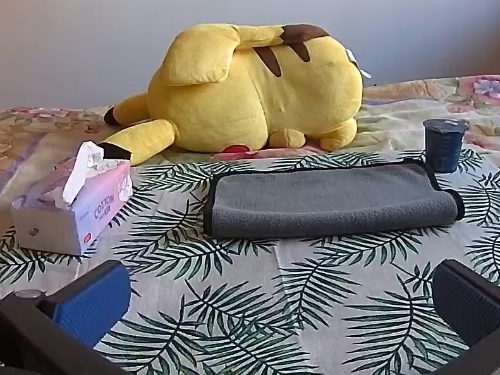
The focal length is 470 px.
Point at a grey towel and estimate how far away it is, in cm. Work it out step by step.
Location: (331, 202)
Edges: (204, 211), (455, 193)
Size in pixels = √((455 − 204)² + (211 − 193)²) = 252 px
Real size ≈ 28.1 cm
Distance = focal length × real size / size in pixels = 470 × 28.1 / 252 = 52.4 cm
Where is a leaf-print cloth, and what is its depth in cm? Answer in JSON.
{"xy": [280, 287], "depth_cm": 40.3}
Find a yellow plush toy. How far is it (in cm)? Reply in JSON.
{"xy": [255, 97], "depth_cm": 78.2}
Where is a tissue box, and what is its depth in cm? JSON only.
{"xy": [75, 208], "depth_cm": 43.5}
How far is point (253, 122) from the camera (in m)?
0.78
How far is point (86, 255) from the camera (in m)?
0.45
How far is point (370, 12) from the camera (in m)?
1.74
